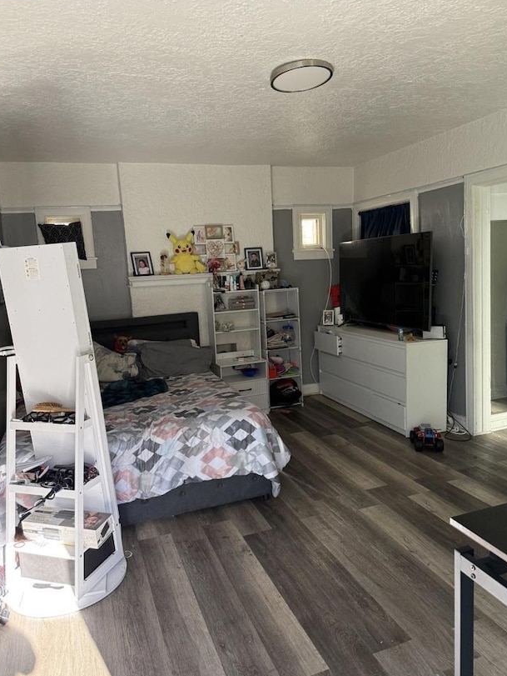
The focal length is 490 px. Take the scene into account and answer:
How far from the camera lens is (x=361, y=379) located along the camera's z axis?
15.8 feet

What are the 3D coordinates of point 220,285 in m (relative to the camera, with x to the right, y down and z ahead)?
(-0.34, -0.54, 5.07)

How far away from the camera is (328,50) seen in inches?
94.4

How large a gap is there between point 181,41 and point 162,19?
0.69 ft

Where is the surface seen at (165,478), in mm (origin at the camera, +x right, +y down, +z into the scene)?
(-521, 827, 2908)

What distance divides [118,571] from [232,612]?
664 mm

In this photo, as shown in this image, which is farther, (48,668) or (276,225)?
(276,225)

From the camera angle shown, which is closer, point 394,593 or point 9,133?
point 394,593

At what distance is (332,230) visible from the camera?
5593 millimetres

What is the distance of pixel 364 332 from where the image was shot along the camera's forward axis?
477 cm

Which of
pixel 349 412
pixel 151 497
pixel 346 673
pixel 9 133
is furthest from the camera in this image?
pixel 349 412

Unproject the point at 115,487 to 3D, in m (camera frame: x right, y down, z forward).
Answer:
(-0.79, 0.86, 2.83)

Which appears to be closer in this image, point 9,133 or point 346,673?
point 346,673

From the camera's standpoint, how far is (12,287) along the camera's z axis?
2297mm

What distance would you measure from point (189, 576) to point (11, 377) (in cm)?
133

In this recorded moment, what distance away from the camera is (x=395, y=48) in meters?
2.41

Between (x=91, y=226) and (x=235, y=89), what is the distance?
7.71 ft

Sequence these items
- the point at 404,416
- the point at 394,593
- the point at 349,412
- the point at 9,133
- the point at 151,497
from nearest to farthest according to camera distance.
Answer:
the point at 394,593 < the point at 151,497 < the point at 9,133 < the point at 404,416 < the point at 349,412

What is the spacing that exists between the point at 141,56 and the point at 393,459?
124 inches

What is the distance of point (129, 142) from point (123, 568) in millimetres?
3088

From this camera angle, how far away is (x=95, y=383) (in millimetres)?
2411

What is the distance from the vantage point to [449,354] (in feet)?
14.2

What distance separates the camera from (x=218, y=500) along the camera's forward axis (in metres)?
3.08
